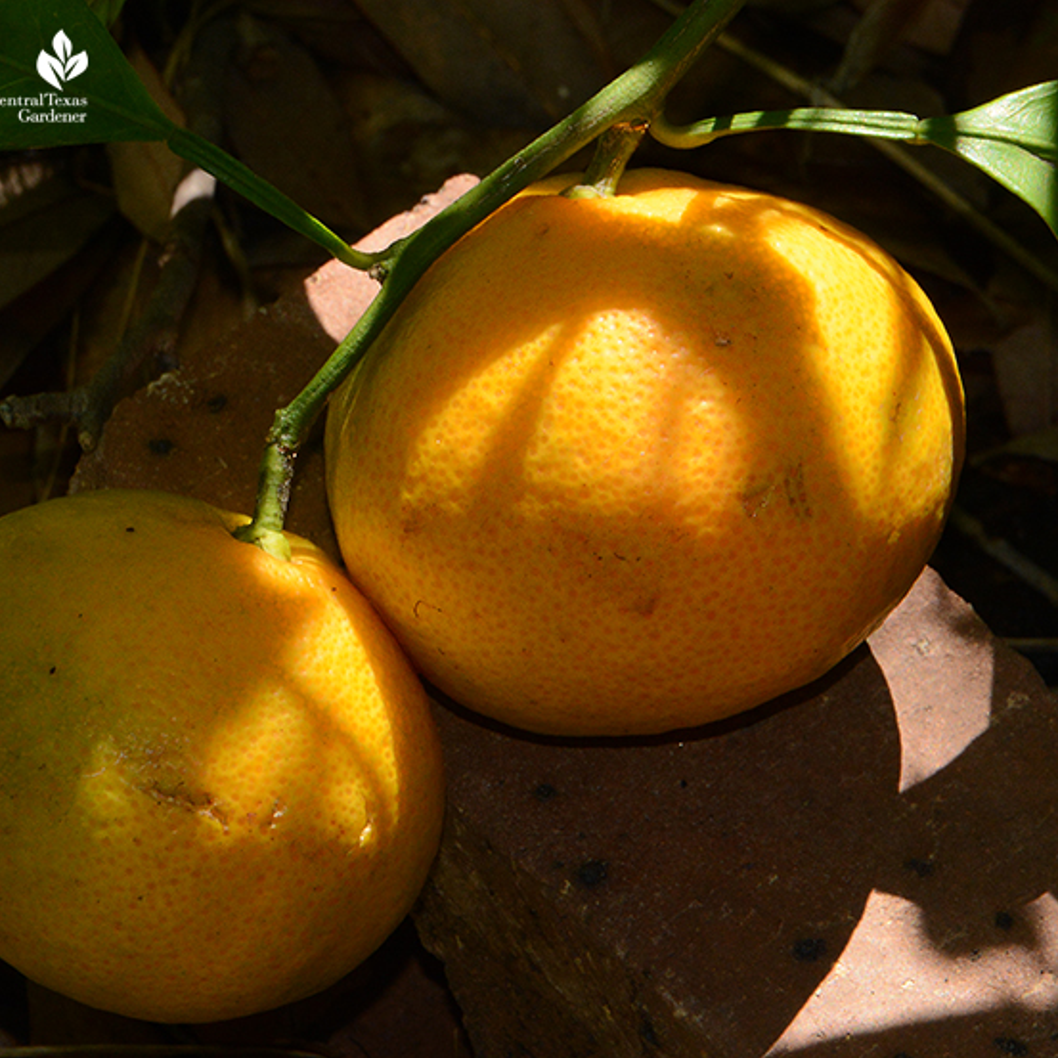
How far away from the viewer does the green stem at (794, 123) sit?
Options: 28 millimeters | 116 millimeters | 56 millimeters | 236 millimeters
236 millimeters
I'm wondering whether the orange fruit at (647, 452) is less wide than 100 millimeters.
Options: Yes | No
Yes
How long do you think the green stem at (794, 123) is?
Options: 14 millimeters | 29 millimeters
29 millimeters
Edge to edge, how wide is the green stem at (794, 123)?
2 millimeters
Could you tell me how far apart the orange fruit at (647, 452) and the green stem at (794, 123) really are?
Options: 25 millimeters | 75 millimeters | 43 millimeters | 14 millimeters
43 millimeters
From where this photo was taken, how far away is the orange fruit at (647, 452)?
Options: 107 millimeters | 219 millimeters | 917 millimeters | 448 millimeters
219 millimeters
